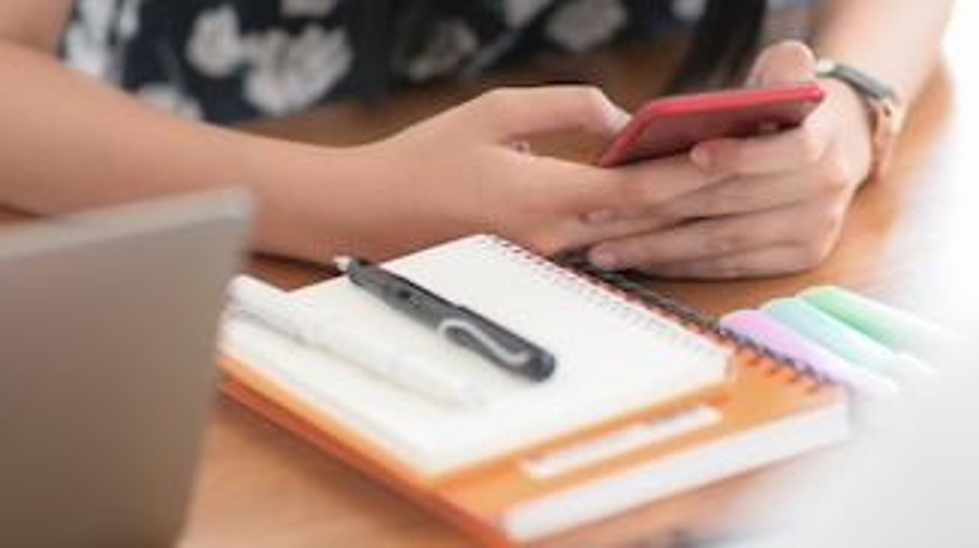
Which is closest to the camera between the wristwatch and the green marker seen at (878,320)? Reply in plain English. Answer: From the camera's viewpoint, the closer of the wristwatch and the green marker seen at (878,320) is the green marker.
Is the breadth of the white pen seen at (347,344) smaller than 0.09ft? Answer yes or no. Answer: yes
